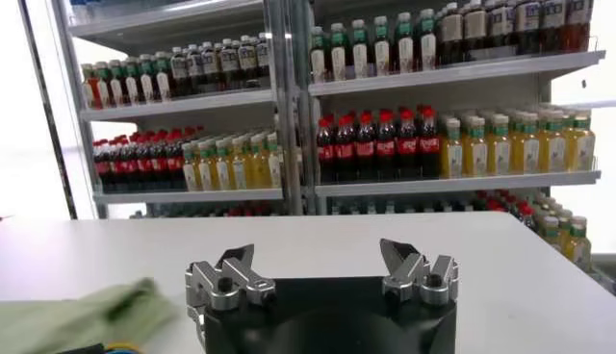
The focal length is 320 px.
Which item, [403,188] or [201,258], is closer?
[201,258]

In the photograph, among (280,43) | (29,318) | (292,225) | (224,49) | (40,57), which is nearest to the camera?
(29,318)

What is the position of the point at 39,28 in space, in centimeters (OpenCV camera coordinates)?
(-171.9, -96.5, 200.8)

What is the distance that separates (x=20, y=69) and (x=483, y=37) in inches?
109.50

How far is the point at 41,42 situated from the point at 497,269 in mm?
2771

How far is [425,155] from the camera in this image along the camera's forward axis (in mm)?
1075

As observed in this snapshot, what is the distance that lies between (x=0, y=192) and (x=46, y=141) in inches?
24.75

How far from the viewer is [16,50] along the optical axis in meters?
2.124

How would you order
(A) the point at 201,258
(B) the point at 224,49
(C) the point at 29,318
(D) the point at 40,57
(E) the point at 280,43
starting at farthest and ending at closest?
(D) the point at 40,57 → (B) the point at 224,49 → (E) the point at 280,43 → (A) the point at 201,258 → (C) the point at 29,318

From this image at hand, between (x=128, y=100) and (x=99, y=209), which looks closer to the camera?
(x=128, y=100)

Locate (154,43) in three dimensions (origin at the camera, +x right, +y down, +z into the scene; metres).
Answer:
(-0.729, -0.636, 1.471)

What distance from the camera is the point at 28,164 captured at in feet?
7.543

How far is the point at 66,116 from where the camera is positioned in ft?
7.033

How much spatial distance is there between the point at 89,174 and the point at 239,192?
5.206 feet

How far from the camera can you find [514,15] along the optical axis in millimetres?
971

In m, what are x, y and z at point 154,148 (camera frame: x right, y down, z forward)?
(-0.636, -0.130, 1.288)

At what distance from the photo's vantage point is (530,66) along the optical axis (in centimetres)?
94.6

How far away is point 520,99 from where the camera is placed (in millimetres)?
1278

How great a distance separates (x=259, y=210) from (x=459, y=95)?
0.956 metres

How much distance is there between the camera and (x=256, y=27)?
141.7 centimetres

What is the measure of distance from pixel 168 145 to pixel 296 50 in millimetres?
634

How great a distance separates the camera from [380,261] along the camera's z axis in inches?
16.88

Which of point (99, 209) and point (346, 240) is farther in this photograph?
point (99, 209)
